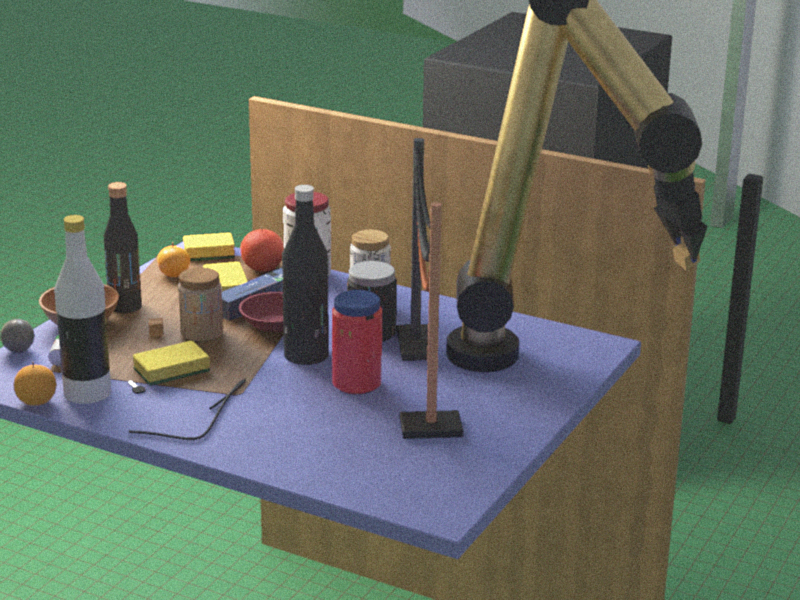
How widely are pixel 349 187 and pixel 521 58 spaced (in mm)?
832

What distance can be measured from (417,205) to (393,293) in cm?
21.2

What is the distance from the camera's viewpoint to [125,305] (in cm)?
285.4

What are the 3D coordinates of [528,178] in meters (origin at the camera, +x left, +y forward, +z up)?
(-0.204, 2.561, 0.193)

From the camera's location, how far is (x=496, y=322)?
104.08 inches

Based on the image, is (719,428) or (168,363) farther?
(719,428)

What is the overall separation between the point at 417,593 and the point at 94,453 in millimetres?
1011

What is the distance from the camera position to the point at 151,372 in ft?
8.546

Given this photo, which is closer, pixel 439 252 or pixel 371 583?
pixel 439 252

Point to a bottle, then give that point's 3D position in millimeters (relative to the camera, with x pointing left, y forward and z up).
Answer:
(81,321), at (494, 2502, -33)

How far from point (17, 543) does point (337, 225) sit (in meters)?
1.129

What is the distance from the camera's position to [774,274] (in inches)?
203.94

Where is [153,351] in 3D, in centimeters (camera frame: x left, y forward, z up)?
(40.8, 266.6, -8.5)

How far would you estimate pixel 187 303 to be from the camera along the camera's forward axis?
2.728 metres

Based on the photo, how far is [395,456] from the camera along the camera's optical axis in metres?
2.424

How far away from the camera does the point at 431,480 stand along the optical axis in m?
2.363

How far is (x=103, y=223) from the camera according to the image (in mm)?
5502

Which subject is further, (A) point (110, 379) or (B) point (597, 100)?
(B) point (597, 100)
